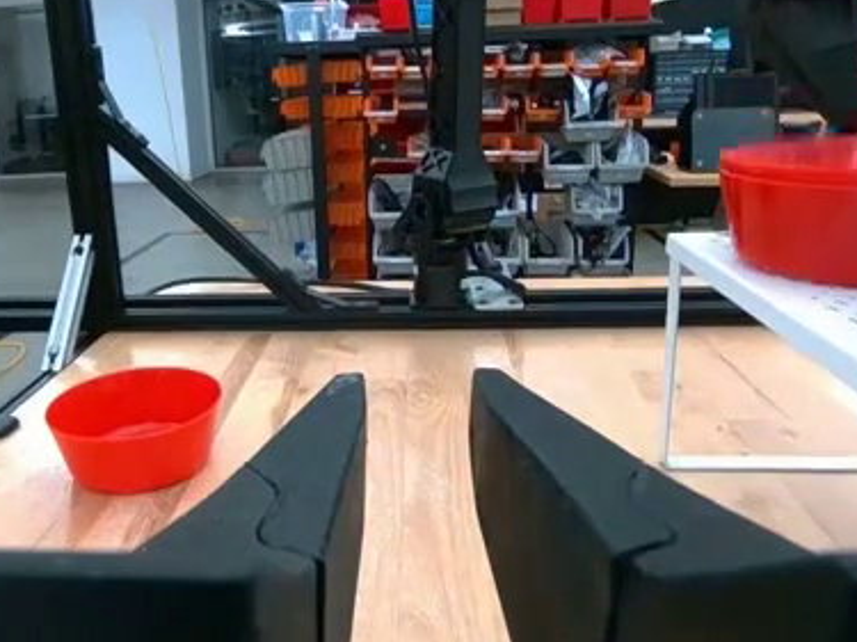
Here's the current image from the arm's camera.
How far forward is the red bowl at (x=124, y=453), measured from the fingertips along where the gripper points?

29.6 cm or so.

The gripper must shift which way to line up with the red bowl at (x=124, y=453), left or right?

Left!

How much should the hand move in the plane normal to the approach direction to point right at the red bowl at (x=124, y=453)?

It's 14.4 cm to the left and 21.2 cm down.

